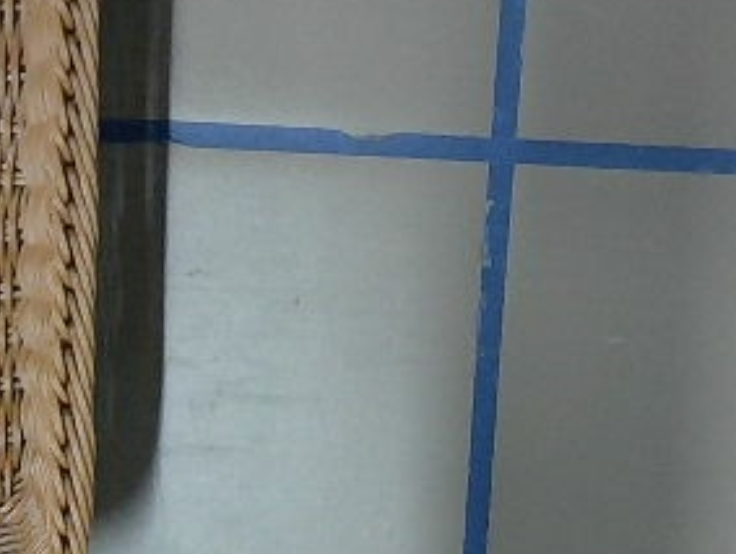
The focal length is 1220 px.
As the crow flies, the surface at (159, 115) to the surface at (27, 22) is 0.06 metres.
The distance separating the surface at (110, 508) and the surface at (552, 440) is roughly 0.18 metres.
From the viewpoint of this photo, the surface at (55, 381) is 0.44 metres away.
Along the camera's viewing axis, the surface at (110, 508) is 0.50 metres out.
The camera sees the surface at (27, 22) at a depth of 0.46 metres.
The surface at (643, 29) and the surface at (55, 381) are 0.26 metres apart.
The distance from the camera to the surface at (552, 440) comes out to 0.49 metres.
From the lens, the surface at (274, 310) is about 0.49 metres away.
